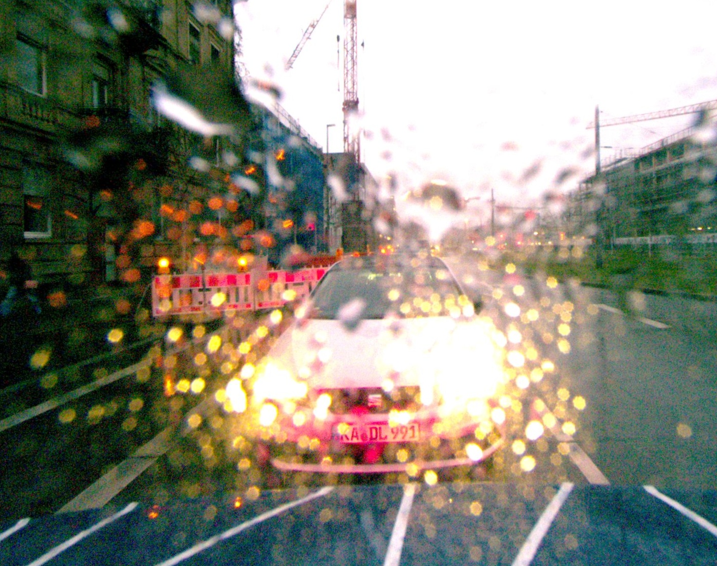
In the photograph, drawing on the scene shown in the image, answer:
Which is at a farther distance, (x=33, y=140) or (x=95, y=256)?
(x=95, y=256)

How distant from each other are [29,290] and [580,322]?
11.2 meters

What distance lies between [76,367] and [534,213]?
1554 inches

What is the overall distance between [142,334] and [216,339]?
1.51 meters

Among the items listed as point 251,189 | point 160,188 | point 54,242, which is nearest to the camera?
point 54,242

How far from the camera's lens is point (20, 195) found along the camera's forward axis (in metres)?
12.1

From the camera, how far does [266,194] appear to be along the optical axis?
24796 millimetres

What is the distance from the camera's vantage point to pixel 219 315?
37.0ft

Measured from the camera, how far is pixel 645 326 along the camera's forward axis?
803cm

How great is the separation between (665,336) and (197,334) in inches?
372

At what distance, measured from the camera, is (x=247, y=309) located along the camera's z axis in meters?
11.4

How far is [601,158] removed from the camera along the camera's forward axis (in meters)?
25.4

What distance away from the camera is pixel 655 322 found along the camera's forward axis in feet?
27.8

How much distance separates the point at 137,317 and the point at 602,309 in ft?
34.9

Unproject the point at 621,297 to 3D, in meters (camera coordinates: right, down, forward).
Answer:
(7.39, 0.39, 12.16)

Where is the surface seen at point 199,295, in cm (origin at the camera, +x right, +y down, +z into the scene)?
(-348, 25, 1110)

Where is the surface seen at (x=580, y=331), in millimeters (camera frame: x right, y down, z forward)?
(4051, 872, 7988)

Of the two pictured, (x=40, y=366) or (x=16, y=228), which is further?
(x=16, y=228)

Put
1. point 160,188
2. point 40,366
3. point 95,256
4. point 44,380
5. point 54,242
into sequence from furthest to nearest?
point 160,188 → point 95,256 → point 54,242 → point 40,366 → point 44,380

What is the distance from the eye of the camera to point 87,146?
13441 mm

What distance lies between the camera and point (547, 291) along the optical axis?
1414 cm

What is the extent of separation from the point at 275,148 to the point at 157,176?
9.36 meters

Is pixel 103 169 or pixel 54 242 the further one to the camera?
pixel 103 169
